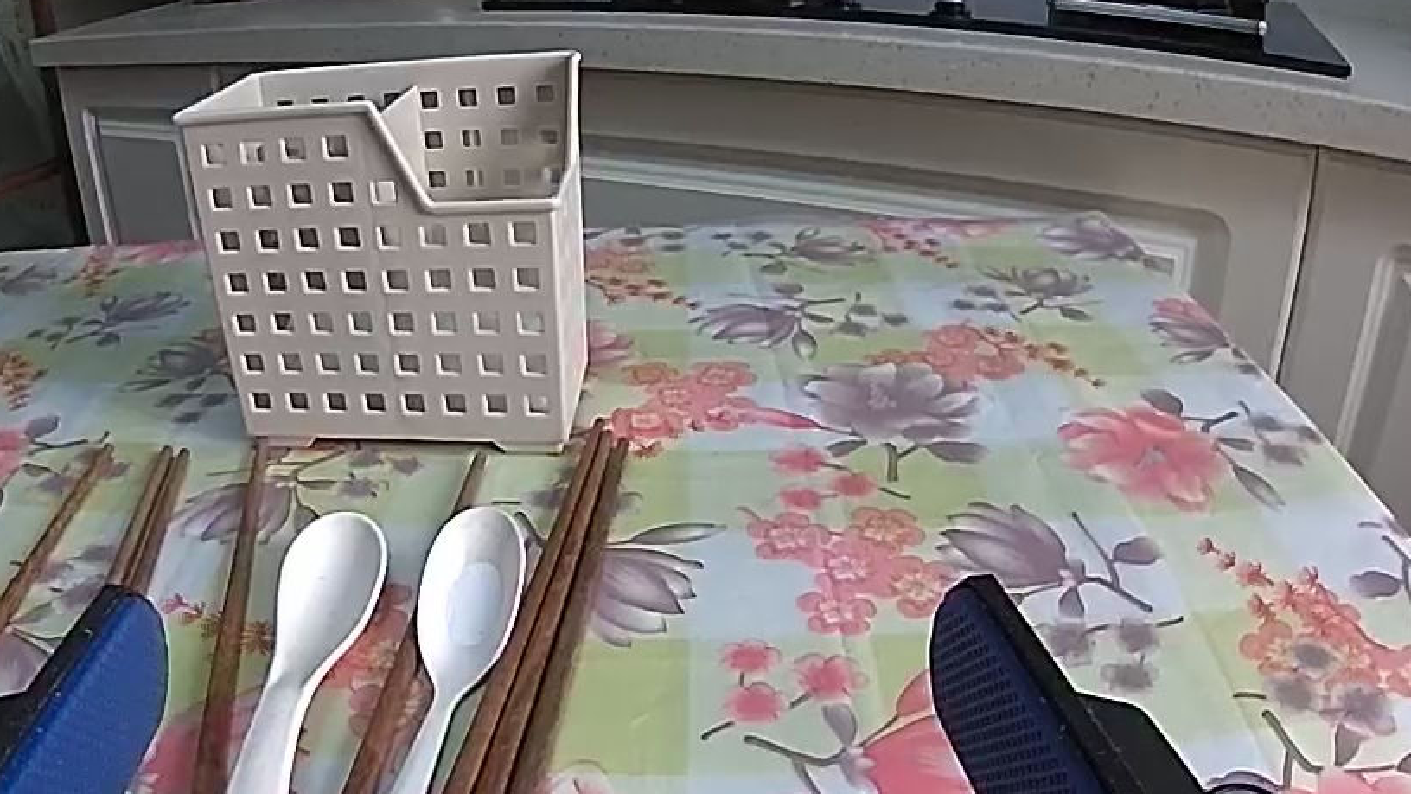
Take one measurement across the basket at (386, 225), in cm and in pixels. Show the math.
True size ≈ 16.2 cm
Edges: (377, 64), (387, 438)
Size in pixels = √((387 - 377)² + (438 - 64)²) = 374 px
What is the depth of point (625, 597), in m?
0.35
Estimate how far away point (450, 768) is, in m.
0.28
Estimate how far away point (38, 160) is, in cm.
161.8
